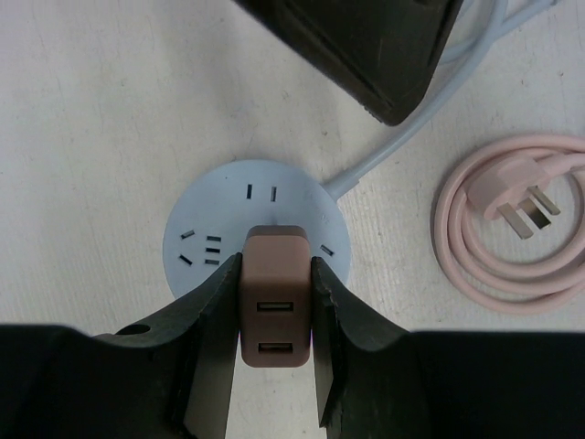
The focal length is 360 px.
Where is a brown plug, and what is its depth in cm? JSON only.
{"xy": [275, 281], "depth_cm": 11.9}
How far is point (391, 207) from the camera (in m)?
0.212
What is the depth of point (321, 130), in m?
0.210
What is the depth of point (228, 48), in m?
0.207
